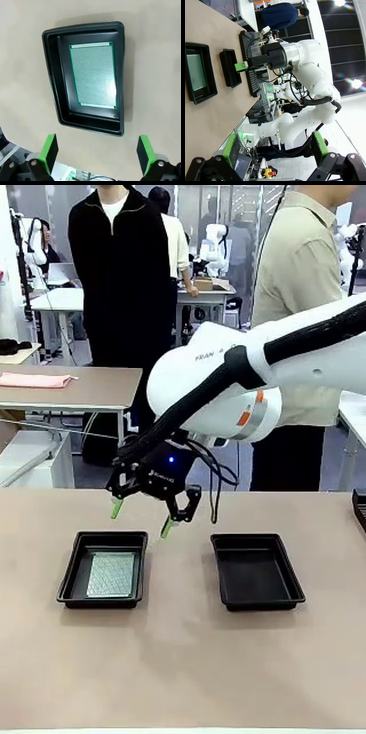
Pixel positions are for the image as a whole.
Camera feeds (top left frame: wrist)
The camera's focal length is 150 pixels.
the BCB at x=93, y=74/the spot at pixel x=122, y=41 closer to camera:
the spot at pixel x=122, y=41
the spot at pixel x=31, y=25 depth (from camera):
10.9 inches
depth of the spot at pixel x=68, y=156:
15.8 inches
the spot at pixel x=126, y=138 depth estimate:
11.5 inches
